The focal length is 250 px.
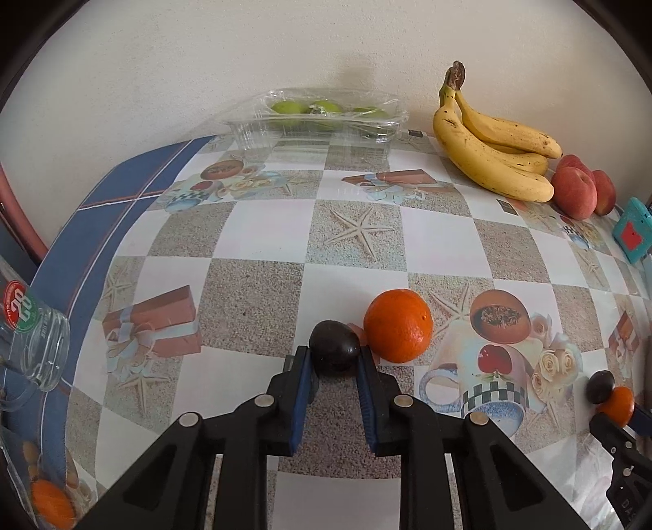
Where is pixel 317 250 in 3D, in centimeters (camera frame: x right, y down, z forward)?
(-0.9, -2.5, 16.6)

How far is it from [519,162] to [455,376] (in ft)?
0.874

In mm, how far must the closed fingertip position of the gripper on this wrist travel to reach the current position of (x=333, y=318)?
21

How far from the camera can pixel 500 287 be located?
0.150 metres

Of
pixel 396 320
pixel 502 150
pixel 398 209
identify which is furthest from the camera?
pixel 502 150

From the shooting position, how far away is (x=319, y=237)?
0.171m

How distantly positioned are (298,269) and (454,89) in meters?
0.266

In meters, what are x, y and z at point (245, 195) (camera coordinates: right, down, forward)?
(-0.075, -0.081, 0.203)

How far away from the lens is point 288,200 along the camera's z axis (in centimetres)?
19.4

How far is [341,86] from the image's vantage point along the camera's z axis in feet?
0.847

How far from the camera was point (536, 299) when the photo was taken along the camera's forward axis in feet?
0.470

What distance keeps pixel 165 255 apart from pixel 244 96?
274 mm

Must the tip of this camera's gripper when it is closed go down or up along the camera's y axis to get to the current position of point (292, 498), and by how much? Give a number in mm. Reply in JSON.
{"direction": "down", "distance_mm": 69}

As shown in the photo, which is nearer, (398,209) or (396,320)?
(396,320)

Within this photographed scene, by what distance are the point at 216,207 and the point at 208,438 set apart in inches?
7.36

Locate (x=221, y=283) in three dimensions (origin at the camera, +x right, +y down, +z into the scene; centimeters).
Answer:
(-7.1, -0.2, 15.4)

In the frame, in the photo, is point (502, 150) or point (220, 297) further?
point (502, 150)

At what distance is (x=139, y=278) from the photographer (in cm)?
15.7

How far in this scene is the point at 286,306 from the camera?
146mm

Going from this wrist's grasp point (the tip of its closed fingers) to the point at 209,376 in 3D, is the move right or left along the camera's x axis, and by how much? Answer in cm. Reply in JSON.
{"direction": "left", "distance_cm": 6.8}

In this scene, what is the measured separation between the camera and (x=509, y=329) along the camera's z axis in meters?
0.134

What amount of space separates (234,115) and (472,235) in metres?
0.297

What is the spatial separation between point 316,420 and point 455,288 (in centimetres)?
11.8

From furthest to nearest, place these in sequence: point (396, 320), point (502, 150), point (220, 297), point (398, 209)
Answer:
point (502, 150)
point (398, 209)
point (220, 297)
point (396, 320)

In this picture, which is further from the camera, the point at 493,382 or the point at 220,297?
the point at 220,297

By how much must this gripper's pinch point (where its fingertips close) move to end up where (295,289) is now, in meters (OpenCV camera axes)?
(-0.021, -0.033, 0.021)

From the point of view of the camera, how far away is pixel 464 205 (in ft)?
0.642
